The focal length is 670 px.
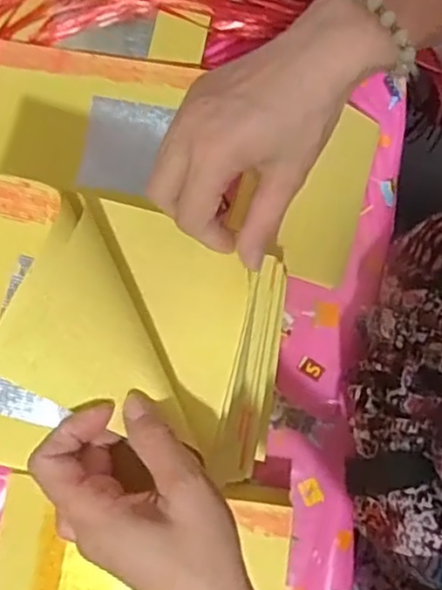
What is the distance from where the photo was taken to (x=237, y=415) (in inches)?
18.43

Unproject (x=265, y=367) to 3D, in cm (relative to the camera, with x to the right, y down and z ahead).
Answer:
(3.3, 5.1, 49.0)

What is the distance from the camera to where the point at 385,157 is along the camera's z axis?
0.652 metres

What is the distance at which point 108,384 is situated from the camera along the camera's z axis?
368mm

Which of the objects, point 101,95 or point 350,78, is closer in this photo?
point 350,78

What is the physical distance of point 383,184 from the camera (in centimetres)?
64.4

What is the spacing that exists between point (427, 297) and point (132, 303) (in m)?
0.209

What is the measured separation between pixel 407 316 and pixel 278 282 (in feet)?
0.326

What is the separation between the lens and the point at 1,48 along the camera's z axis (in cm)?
65.7

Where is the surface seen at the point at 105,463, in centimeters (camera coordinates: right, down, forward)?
(-6.0, 8.7, 36.4)

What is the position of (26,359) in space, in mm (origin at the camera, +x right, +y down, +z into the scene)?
(-100, 32, 355)

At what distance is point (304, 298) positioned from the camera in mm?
640

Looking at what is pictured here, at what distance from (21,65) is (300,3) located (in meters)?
0.285

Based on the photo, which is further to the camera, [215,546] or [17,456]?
[17,456]

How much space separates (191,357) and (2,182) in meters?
0.158

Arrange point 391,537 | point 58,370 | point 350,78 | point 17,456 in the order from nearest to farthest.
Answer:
point 350,78
point 58,370
point 17,456
point 391,537

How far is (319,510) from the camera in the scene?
611 mm

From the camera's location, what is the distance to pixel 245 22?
25.64 inches

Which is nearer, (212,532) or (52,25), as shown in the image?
(212,532)

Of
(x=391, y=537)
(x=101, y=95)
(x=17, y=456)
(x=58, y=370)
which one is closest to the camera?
(x=58, y=370)

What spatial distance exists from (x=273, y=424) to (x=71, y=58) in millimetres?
404

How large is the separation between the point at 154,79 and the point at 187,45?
0.188ft

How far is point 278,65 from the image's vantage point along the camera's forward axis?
32.8 cm
